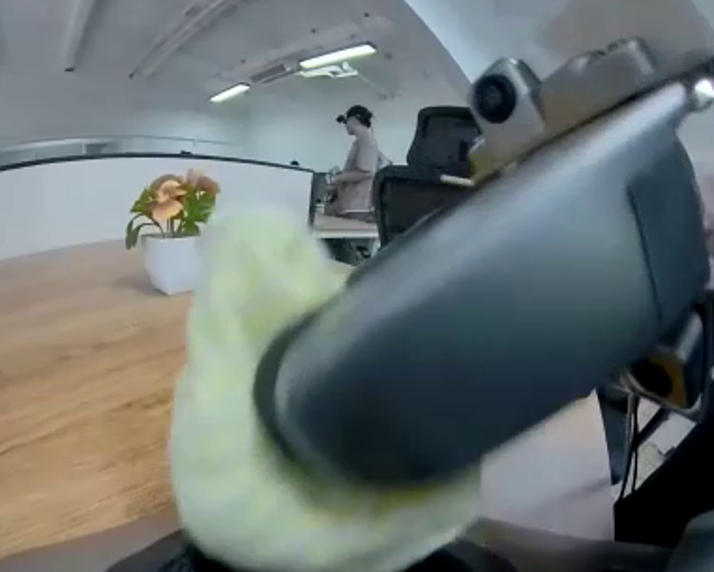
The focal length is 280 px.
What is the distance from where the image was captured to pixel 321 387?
41 millimetres

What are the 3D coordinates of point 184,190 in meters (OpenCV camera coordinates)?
(-0.189, -0.118, 0.292)

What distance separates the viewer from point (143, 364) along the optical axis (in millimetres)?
163

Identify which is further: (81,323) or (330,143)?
(330,143)

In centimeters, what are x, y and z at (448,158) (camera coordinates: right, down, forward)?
(25.2, -35.1, 78.3)

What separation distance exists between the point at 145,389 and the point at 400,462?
0.579ft

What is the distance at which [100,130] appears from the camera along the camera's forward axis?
11.612 feet

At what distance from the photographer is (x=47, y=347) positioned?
0.495 feet

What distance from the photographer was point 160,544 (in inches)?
1.18

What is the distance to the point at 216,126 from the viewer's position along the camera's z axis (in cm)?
494.0

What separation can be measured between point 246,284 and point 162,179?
0.341m

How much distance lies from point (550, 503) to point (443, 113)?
86.2 cm

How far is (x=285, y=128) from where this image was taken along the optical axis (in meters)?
4.852

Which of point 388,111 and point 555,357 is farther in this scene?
point 388,111

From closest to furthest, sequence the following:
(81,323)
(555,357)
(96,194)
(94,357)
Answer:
(555,357) → (94,357) → (81,323) → (96,194)

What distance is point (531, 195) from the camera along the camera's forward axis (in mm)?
43

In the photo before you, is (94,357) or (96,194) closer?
(94,357)

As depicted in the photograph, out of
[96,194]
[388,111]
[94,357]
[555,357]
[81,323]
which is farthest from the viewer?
[388,111]

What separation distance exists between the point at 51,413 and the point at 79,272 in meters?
0.369

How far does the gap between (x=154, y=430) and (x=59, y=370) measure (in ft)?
0.365

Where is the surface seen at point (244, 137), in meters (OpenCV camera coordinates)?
(-1.978, -2.884, 5.047)

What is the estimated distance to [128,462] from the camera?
3.52 inches

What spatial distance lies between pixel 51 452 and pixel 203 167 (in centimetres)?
91.9
